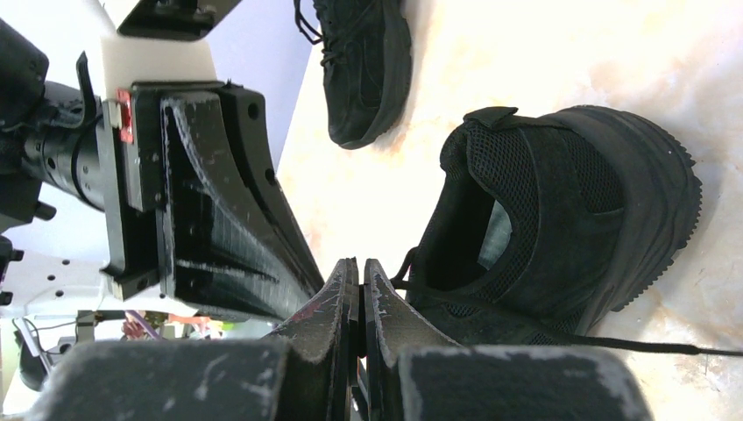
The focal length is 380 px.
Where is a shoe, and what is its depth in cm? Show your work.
Pixel: (364, 37)
Edge pixels: (324, 74), (410, 48)
Span in pixels = sqrt((410 - 324)^2 + (74 - 48)^2) = 90 px
Real span ≈ 9.4 cm
Depth = focal length * real span / span in pixels = 380 * 9.4 / 90 = 39.7 cm
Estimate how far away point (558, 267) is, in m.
0.16
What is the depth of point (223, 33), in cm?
64.3
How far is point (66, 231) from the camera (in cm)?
69.8
